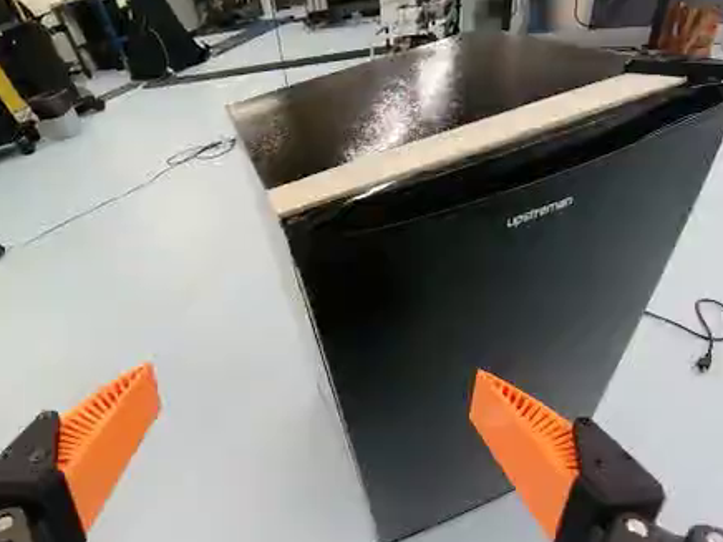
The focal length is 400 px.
Prompt: please estimate depth for the door at 486,317
(in inches) Format: JSON
Response: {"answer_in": 18.3}

Prompt: please estimate depth for the spot at pixel 5,494
(in inches) Format: JSON
Response: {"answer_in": 3.5}

Prompt: please estimate depth for the spot at pixel 103,60
(in inches) Format: JSON
Response: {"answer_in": 217.9}

